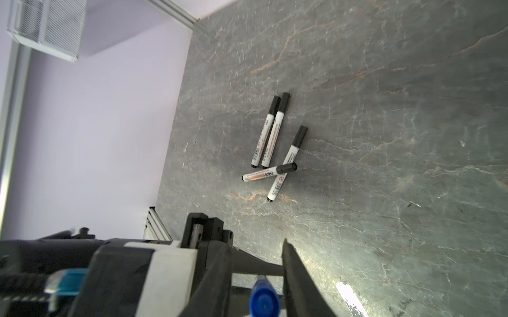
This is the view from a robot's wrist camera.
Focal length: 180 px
Would a rule saying the gripper must be to the left of the black cap at (297,142), in the camera's view, be satisfied?
Yes.
Suppose you tipped the photo onto its side so its top edge faced right. Which of the black cap at (297,142) or the blue pen cap at (265,303) would sit nearer the right edge?
The black cap.
If a radar at the camera scanned the scene, which of the black cap at (297,142) or the blue pen cap at (265,303) would give the shorter echo delay?
The blue pen cap.
From the camera's view, which way would the black cap at (297,142) have to be slid to move it toward the gripper, left or right?
Left.
